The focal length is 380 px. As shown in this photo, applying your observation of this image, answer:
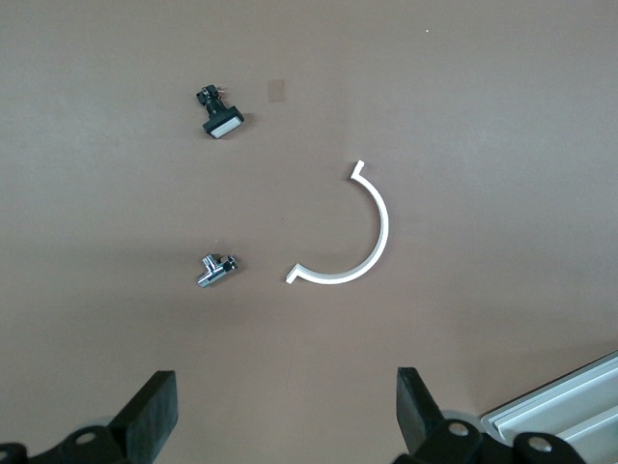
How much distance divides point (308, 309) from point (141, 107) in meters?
0.364

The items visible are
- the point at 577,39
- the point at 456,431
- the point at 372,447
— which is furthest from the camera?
the point at 372,447

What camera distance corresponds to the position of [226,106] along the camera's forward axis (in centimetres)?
50.7

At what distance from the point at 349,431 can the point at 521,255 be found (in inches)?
14.42

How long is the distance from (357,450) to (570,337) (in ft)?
1.183

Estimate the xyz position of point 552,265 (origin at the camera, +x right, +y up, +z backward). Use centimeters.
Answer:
(34.6, -4.2, -53.3)

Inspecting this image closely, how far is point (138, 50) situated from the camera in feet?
1.633

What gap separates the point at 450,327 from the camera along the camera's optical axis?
547mm

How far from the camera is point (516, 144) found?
0.511 m

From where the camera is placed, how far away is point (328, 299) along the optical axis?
0.542 m

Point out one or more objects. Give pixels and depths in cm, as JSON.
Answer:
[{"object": "cabinet", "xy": [571, 406], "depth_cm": 53.4}, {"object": "white curved strip", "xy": [384, 228], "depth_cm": 51.4}]

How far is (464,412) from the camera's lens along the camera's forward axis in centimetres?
56.4

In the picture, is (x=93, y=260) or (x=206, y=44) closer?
(x=206, y=44)

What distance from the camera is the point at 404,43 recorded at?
49.4 cm

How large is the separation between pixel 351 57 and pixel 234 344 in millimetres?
436

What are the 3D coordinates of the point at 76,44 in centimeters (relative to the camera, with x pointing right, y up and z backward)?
(-31.6, 25.6, -49.7)

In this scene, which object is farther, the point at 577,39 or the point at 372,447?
the point at 372,447

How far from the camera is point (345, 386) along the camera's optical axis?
1.836 ft
